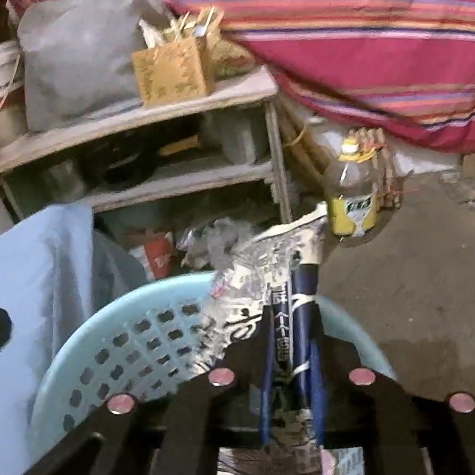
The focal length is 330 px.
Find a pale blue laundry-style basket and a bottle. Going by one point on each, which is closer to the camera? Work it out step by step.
Pale blue laundry-style basket: pixel (136, 345), depth ≈ 25.5 cm
Bottle: pixel (349, 177), depth ≈ 94.8 cm
Comparison: 25.5 < 94.8
Closer to the camera: pale blue laundry-style basket
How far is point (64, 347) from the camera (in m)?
0.201
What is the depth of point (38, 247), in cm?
36.0
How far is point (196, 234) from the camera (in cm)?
90.2
